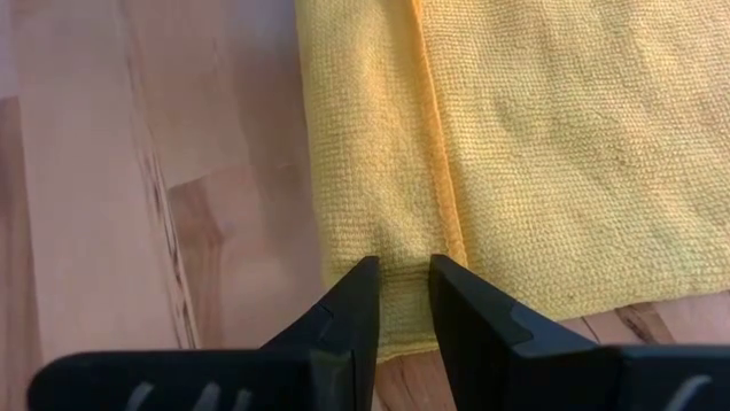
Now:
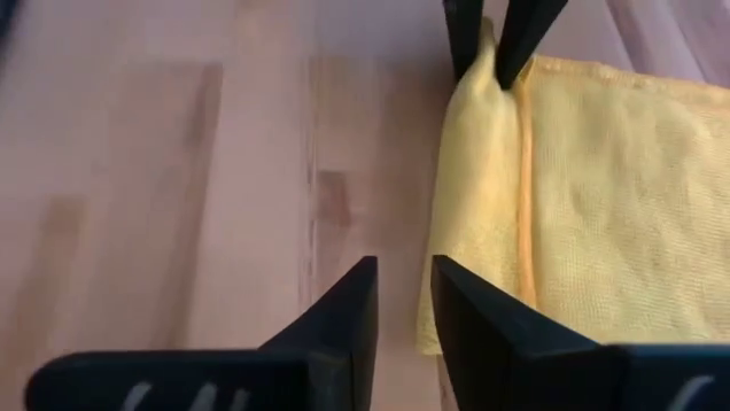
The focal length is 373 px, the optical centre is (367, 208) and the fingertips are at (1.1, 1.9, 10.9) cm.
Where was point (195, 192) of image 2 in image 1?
[21, 267]
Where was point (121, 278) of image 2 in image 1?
out of view
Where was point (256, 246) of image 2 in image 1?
[112, 306]
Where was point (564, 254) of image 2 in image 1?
[498, 190]
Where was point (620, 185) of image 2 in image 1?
[555, 75]
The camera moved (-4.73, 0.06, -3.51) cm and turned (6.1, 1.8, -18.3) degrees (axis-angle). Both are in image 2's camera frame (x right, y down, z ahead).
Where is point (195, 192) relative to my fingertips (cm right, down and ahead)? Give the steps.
Match in image 1: (21, 267)
Lens distortion: small
Corrected for the turn = (21, 267) rotated by (-6.1, -1.8, 18.3) degrees = (-11, 191)
Shift in x = -11 - 195 = -206 px
Pixels from centre = -11 - 367 = -378 px
Depth = (focal length × move right - pixels from centre × move ahead) / shift = (373 × (-4.73) - (-378) × (-3.51)) / (-206) = (-1764.29 - 1326.78) / (-206) = -3091.07 / (-206) = 15.0 cm
Right of the camera = (x - centre x) × depth / focal length = (195 - 367) × 15.0 / 373 = -6.9 cm
Down from the camera = (y - centre y) × depth / focal length = (192 - 208) × 15.0 / 373 = -0.6 cm
Offset = (right, down, depth) - fingertips = (-6.9, -0.6, 15.0) - (1.1, 1.9, 10.9) = (-8.0, -2.5, 4.1) cm
Between the fingers? no
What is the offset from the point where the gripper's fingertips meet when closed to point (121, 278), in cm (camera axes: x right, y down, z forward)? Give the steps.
Match in image 1: out of view, so can't triangulate
Depth by eye ≈ 13.4 cm
Right of the camera ≈ -9.0 cm
Down from the camera ≈ 2.5 cm
Offset = (right, down, depth) - fingertips = (-9.0, 2.5, 13.4) - (1.1, 1.9, 10.9) = (-10.1, 0.6, 2.5) cm
Between the fingers? no
